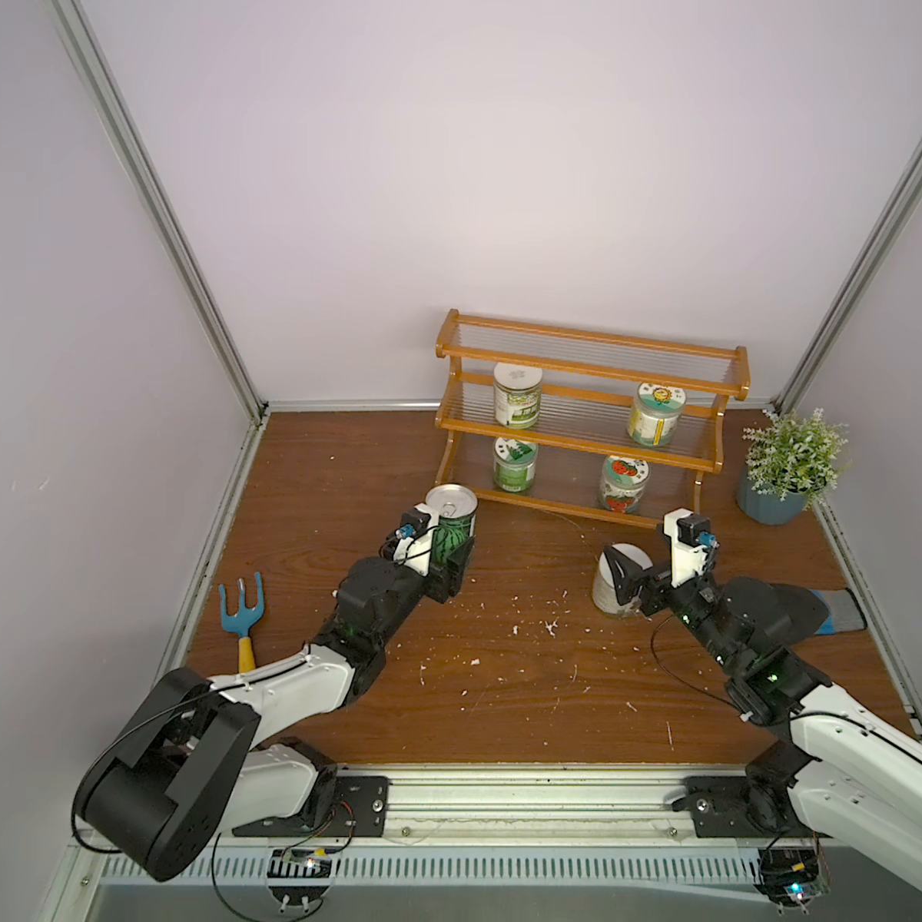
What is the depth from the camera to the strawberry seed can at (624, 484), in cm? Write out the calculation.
Real size: about 10.6 cm
Edges: (620, 513), (627, 456)
Size in pixels = sqrt((627 - 620)^2 + (513 - 456)^2) = 57 px
Focal length: about 560 px
Distance = focal length * real size / size in pixels = 560 * 10.6 / 57 = 104.1 cm
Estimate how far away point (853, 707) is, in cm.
55.0
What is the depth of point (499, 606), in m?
0.936
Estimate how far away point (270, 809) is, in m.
0.592
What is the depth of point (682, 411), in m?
0.908
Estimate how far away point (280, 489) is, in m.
1.102
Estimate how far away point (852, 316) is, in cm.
104.3
